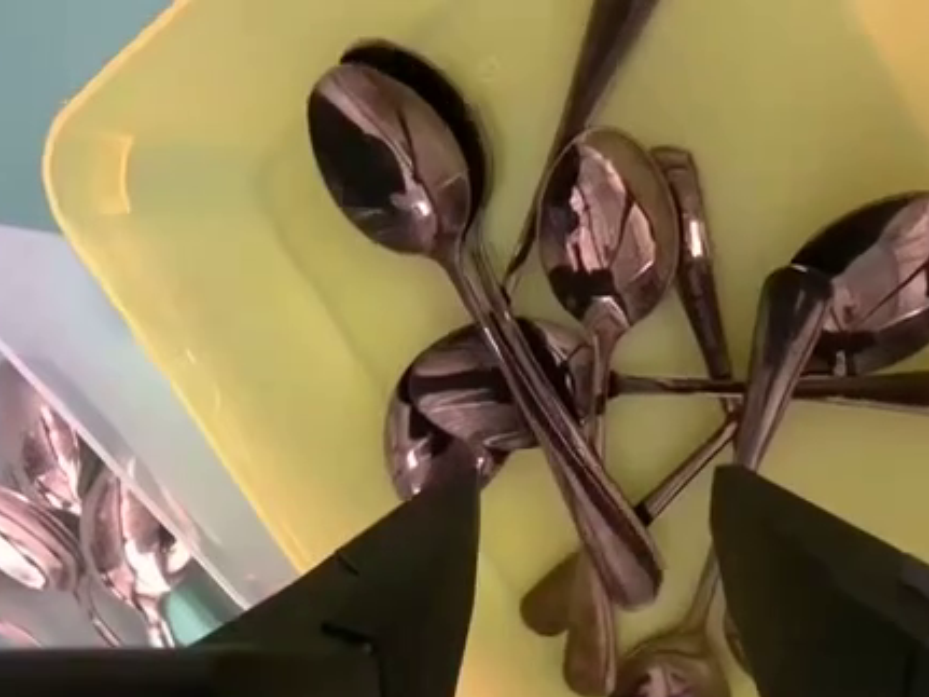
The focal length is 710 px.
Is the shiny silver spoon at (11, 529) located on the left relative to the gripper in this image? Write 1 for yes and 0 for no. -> 1
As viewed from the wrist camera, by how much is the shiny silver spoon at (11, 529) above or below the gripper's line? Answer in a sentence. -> In gripper coordinates, the vertical delta from the gripper's pointing axis to the shiny silver spoon at (11, 529) is 0.077m down.
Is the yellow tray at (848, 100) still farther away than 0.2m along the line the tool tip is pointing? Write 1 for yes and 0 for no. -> 0
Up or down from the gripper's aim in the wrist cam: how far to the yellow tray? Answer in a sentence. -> On the wrist cam picture, the yellow tray is away from where the fingers aim, vertically, by 0.062m up.
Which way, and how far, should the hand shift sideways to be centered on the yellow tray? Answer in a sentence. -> Lining my fingers up with the yellow tray takes a sideways move of 0.064m to the right.
